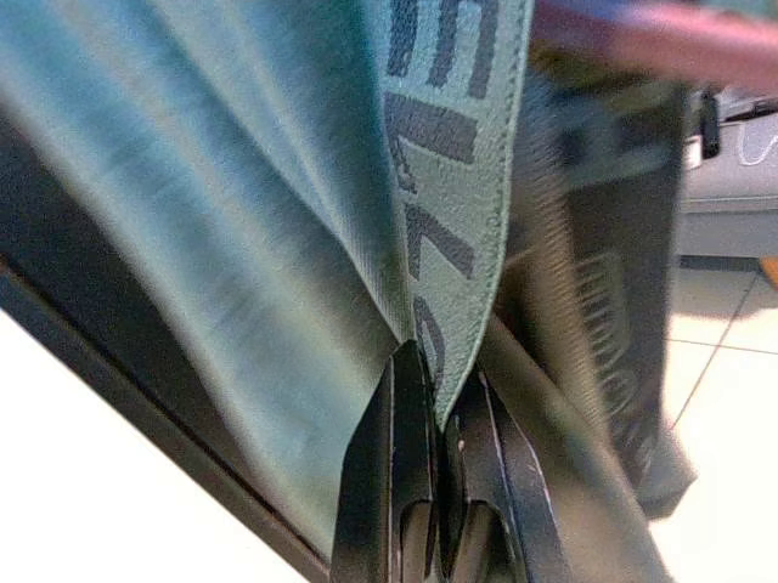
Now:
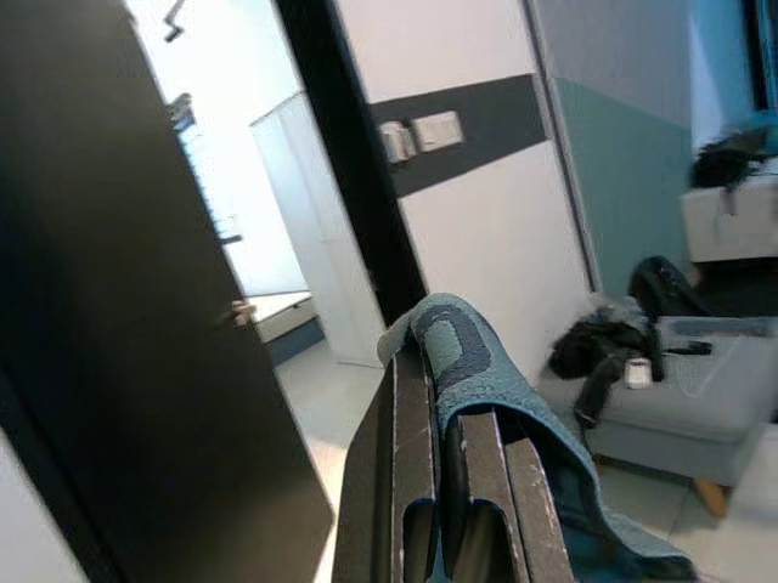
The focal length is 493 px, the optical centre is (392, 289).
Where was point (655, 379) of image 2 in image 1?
[708, 155]
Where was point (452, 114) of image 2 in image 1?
out of view
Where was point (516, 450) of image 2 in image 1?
on the gripper
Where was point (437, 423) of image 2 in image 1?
on the gripper
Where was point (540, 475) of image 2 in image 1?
on the gripper
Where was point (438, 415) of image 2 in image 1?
on the gripper
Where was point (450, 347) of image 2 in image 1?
moved
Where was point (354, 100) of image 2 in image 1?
out of view
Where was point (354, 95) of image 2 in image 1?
out of view
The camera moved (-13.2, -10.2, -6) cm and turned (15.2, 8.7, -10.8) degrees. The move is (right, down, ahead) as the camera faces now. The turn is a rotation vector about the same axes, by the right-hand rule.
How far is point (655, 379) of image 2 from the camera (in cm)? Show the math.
Same point in image 1: (708, 155)
Lens distortion: small
Corrected for the turn = (708, 155) rotated by (-15.2, -8.7, 10.8) degrees = (612, 342)
Shift in x = 612 − 655 = -43 px
Pixels from centre = 612 − 392 = 220 px
Depth = (focal length × move right − pixels from centre × move ahead) ÷ shift = (493 × (-13.2) − 220 × (-6)) ÷ (-43) = (-6507.6 − (-1320)) ÷ (-43) = -5187.6 ÷ (-43) = 120.6 cm
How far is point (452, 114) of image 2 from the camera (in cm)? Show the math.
Same point in image 1: out of view, so can't triangulate
Depth by eye ≈ 117.0 cm
